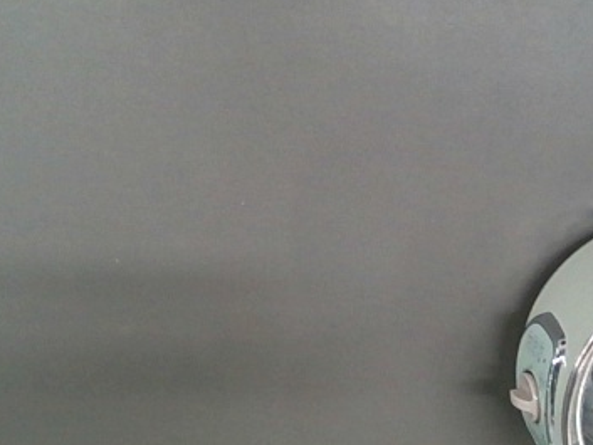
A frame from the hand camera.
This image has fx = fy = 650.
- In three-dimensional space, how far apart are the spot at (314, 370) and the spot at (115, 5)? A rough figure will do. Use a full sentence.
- The spot at (314, 370) and the spot at (115, 5) sit about 35 cm from each other.
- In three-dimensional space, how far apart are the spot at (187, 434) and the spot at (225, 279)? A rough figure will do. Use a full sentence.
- The spot at (187, 434) and the spot at (225, 279) sit about 16 cm from each other.
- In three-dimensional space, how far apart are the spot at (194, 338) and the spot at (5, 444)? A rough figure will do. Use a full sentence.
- The spot at (194, 338) and the spot at (5, 444) sit about 22 cm from each other.
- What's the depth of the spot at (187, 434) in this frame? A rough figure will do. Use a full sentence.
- The range from the camera to the spot at (187, 434) is 61 cm.
